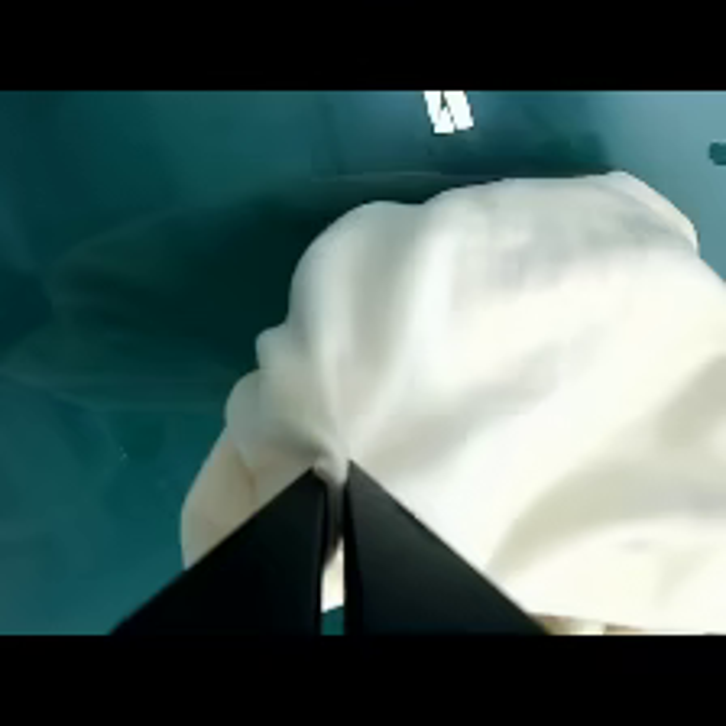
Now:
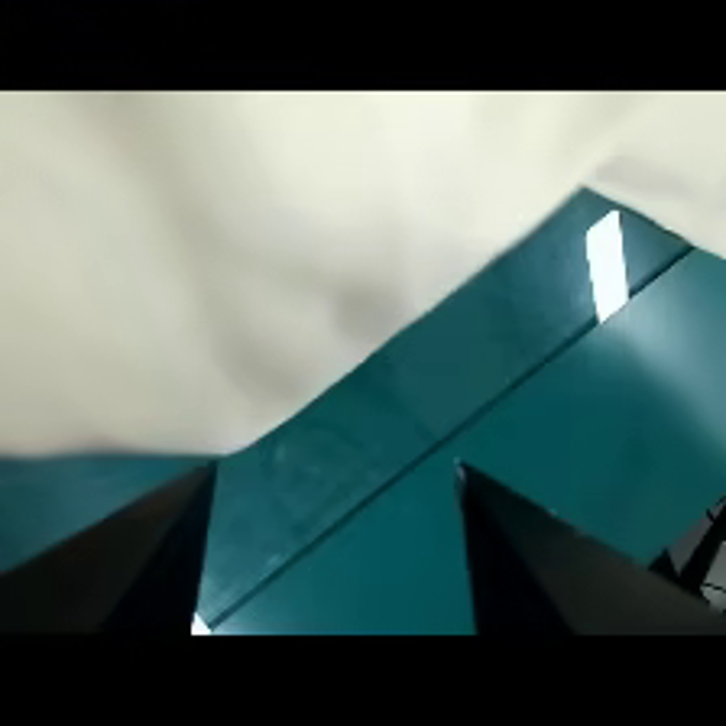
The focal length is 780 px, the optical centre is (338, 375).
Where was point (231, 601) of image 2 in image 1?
out of view
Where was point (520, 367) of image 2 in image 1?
out of view
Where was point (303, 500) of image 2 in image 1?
out of view
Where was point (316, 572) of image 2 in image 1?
out of view
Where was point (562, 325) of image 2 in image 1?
out of view
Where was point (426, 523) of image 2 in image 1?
out of view
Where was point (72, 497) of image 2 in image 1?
out of view
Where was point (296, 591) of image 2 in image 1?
out of view
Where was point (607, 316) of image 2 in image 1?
out of view
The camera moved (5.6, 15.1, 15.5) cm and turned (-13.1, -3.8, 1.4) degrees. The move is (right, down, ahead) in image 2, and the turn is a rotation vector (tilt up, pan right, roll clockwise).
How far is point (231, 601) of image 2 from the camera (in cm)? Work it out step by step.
In image 1: out of view, so can't triangulate
Estimated depth ~ 29.4 cm
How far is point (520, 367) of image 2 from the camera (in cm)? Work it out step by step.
In image 1: out of view, so can't triangulate
Estimated depth ~ 32.8 cm
